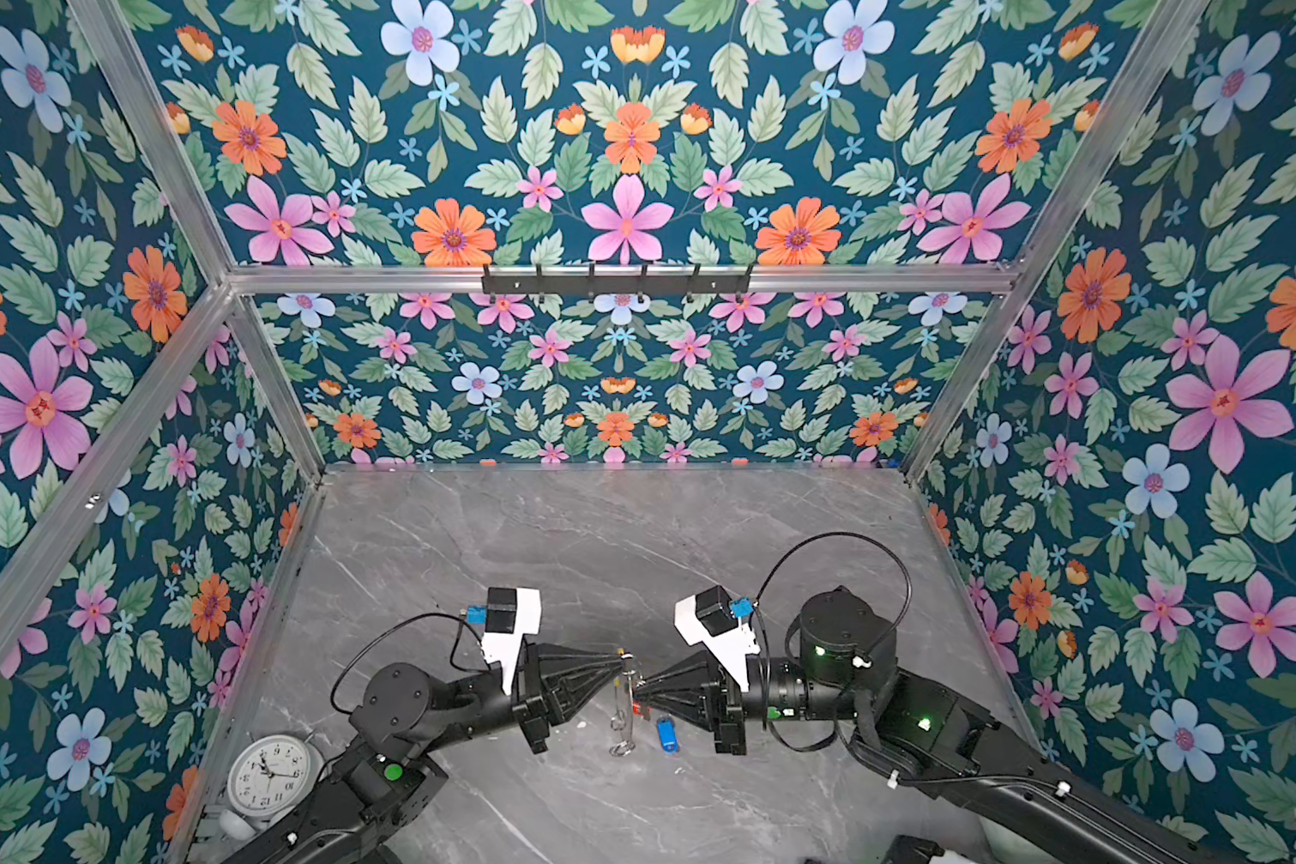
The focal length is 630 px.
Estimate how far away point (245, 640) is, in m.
1.044
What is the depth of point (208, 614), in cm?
95.4
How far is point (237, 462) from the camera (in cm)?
102.9
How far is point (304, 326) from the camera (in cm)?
103.2
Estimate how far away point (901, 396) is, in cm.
114.7
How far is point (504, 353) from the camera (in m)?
1.075
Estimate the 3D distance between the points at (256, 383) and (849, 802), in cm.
112.5
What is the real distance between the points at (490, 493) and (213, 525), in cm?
45.6
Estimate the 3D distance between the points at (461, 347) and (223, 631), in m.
0.594
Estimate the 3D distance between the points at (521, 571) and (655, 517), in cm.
26.7
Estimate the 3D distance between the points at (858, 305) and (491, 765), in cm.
90.0
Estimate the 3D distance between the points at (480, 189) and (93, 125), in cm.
44.4
